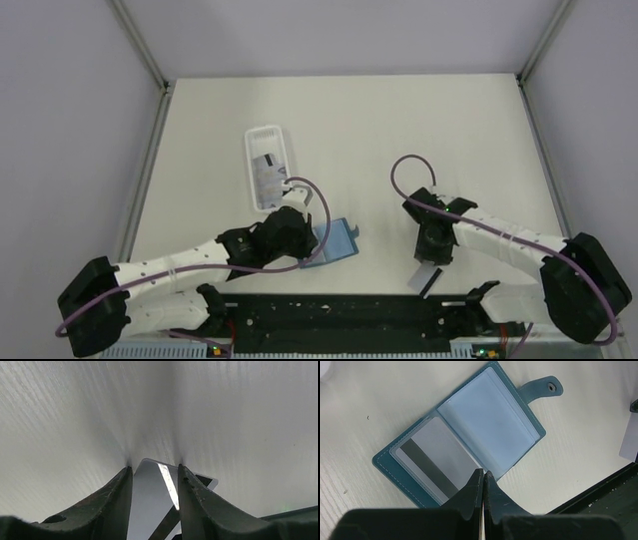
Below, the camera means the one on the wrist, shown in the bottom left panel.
- Please report the left/right offset of the pale credit card near column 151, row 497 from the gripper. (Unit: m) Tell me briefly.
- From here, 0.003 m to the left.
